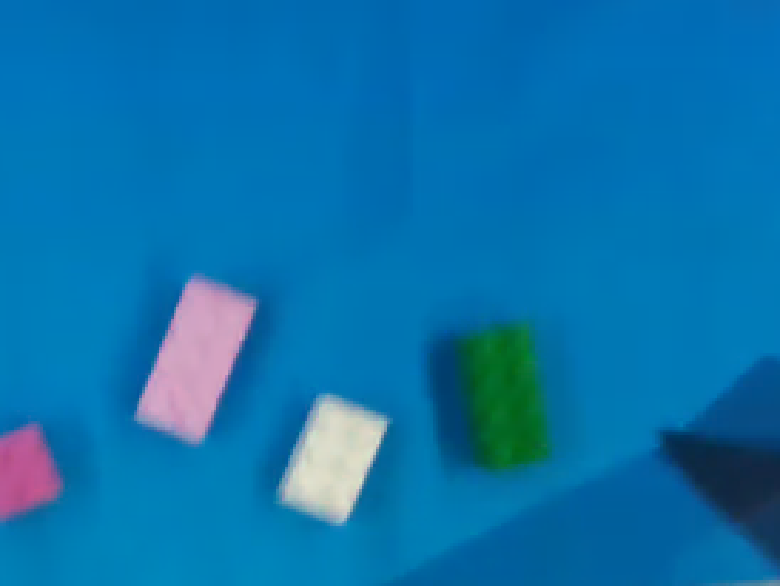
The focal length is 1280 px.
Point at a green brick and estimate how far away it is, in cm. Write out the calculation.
Location: (508, 436)
Edge pixels: (492, 331), (515, 466)
Size in the image = √((515 − 492)² + (466 − 331)²) = 137 px
Actual size ≈ 3.3 cm
Depth = focal length × actual size / size in the image = 1280 × 3.3 / 137 = 30.8 cm
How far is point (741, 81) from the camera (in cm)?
29.8
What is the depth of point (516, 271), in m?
0.303
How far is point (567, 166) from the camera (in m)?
0.300
